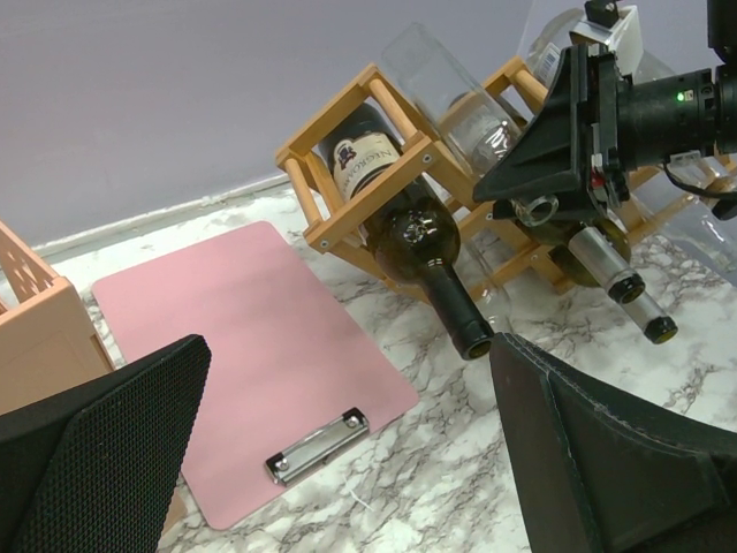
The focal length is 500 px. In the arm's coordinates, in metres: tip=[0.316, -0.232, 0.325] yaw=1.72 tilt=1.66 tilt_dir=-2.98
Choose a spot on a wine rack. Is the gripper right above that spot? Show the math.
Wine rack: at (332, 235)
Spot straight below the gripper: below the image
Error right in the image: about -0.008 m
Error up in the image: about 0.219 m
Image right, in the arm's axes = (cos(yaw), sin(yaw)) = (cos(1.72), sin(1.72)) = (-0.149, 0.989)
Image up, in the arm's axes = (-sin(yaw), cos(yaw)) = (-0.989, -0.149)
Move = error right * image right + error up * image up = -0.008 * (-0.149, 0.989) + 0.219 * (-0.989, -0.149) = (-0.215, -0.041) m
New position = tip + move = (0.316, -0.232) + (-0.215, -0.041) = (0.101, -0.273) m
Distance to move = sqrt((-0.215)^2 + (-0.041)^2) = 0.219 m
Lined up (within 0.02 m)? 0.219 >= 0.02, so no
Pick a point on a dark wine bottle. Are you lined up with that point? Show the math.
Dark wine bottle: at (409, 233)
Spot straight below the gripper: below the image
Error right in the image: about 0.053 m
Error up in the image: about 0.214 m
Image right, in the arm's axes = (cos(yaw), sin(yaw)) = (cos(1.72), sin(1.72)) = (-0.149, 0.989)
Image up, in the arm's axes = (-sin(yaw), cos(yaw)) = (-0.989, -0.149)
Move = error right * image right + error up * image up = 0.053 * (-0.149, 0.989) + 0.214 * (-0.989, -0.149) = (-0.220, 0.021) m
New position = tip + move = (0.316, -0.232) + (-0.220, 0.021) = (0.096, -0.211) m
Distance to move = sqrt((-0.220)^2 + 0.021^2) = 0.221 m
Lined up (within 0.02 m)? 0.221 >= 0.02, so no
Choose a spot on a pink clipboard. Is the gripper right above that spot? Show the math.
Pink clipboard: at (301, 369)
Spot straight below the gripper: below the image
Error right in the image: about -0.028 m
Error up in the image: about 0.198 m
Image right, in the arm's axes = (cos(yaw), sin(yaw)) = (cos(1.72), sin(1.72)) = (-0.149, 0.989)
Image up, in the arm's axes = (-sin(yaw), cos(yaw)) = (-0.989, -0.149)
Move = error right * image right + error up * image up = -0.028 * (-0.149, 0.989) + 0.198 * (-0.989, -0.149) = (-0.192, -0.057) m
New position = tip + move = (0.316, -0.232) + (-0.192, -0.057) = (0.124, -0.289) m
Distance to move = sqrt((-0.192)^2 + (-0.057)^2) = 0.200 m
Lined up (within 0.02 m)? 0.200 >= 0.02, so no
